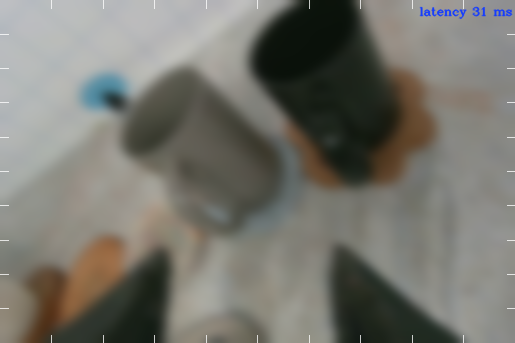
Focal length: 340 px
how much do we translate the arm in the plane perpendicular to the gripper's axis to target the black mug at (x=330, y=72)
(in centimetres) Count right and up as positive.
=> [4.6, 2.4]
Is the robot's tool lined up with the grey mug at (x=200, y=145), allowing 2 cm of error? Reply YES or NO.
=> NO
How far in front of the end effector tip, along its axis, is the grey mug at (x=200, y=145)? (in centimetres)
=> 12.7
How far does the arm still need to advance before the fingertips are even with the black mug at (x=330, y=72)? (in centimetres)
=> 11.9
